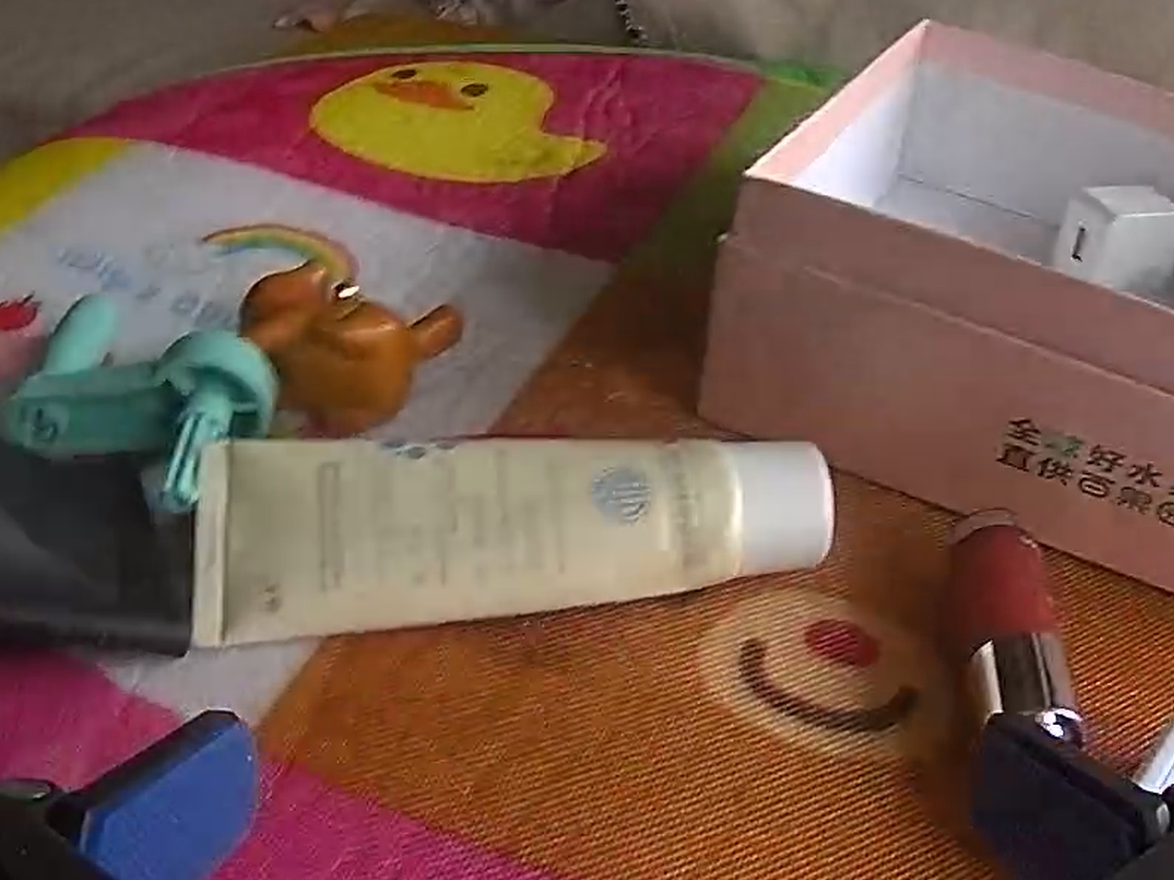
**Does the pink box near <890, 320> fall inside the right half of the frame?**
Yes.

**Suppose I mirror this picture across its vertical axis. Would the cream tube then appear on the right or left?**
Right.

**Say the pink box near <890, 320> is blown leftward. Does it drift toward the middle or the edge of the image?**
The middle.

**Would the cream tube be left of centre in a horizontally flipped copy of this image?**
No.

